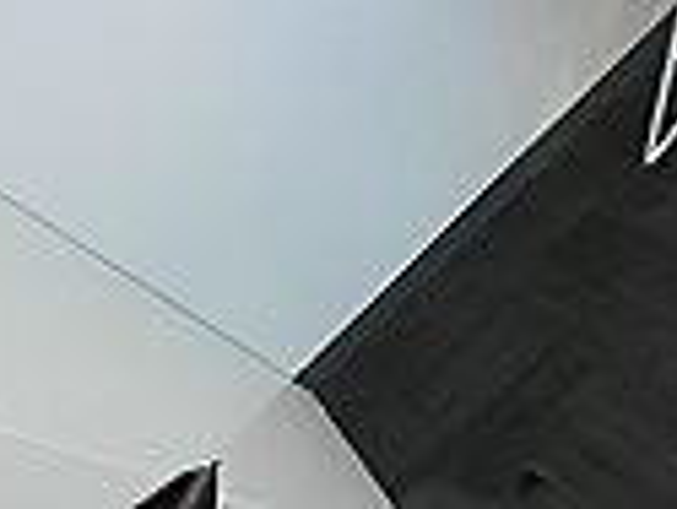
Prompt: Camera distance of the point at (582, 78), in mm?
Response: 1376

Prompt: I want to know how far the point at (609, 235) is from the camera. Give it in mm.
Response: 1213

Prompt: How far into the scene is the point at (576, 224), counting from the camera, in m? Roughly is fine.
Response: 1.27

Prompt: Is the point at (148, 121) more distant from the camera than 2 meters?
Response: no

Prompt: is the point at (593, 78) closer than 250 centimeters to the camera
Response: yes

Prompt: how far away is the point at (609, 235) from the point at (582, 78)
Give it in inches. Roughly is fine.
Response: 18

